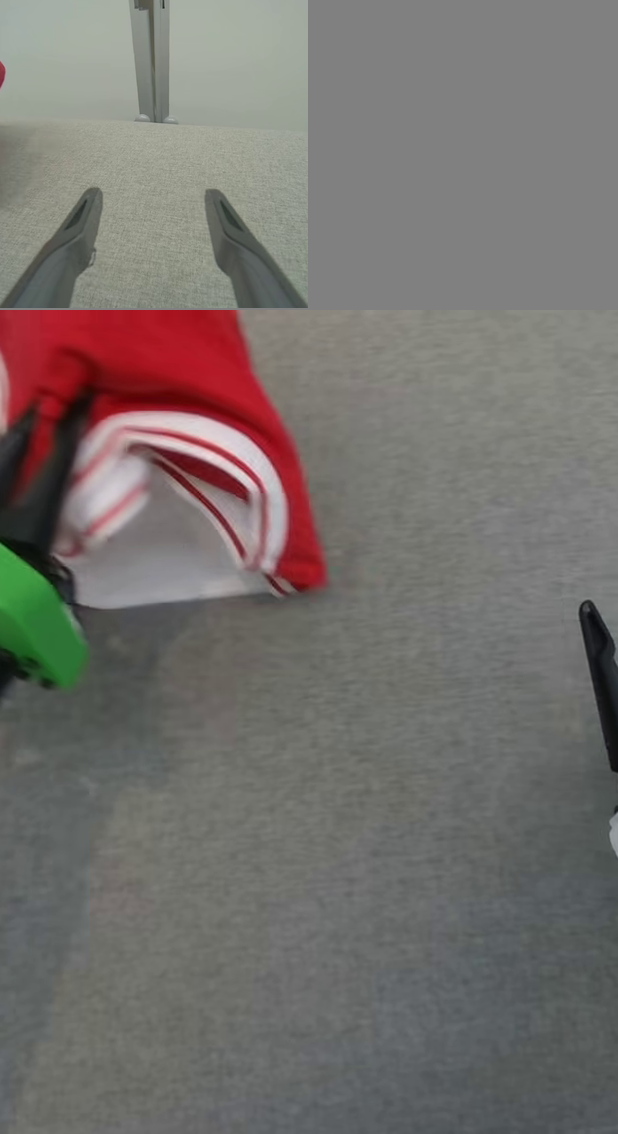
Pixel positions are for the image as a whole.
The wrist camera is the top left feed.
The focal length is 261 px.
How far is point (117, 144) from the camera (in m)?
0.291
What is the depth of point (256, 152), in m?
0.266
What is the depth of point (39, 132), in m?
0.327
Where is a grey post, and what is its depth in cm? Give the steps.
Position in the image: (149, 54)
Edges: (133, 55), (169, 53)
Apparent span = √((169 - 133)² + (55 - 53)²) = 36 px
True span ≈ 7.8 cm
Depth = focal length · true span / apparent span = 261 · 7.8 / 36 = 56.5 cm
